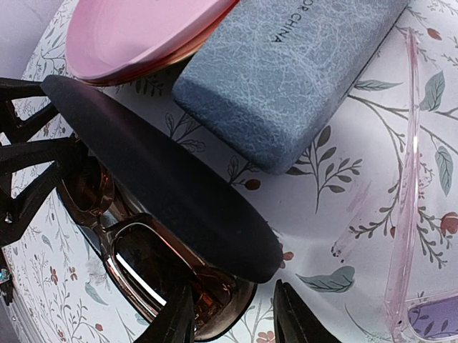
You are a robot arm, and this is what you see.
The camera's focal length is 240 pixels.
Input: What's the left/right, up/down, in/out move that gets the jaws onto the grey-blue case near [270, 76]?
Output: 0.6in to the right, then 3.2in up, then 1.4in forward
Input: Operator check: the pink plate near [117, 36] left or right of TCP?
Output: left
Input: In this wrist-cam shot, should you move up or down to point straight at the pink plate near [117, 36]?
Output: up
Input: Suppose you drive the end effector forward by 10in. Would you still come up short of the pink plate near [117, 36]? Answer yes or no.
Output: no
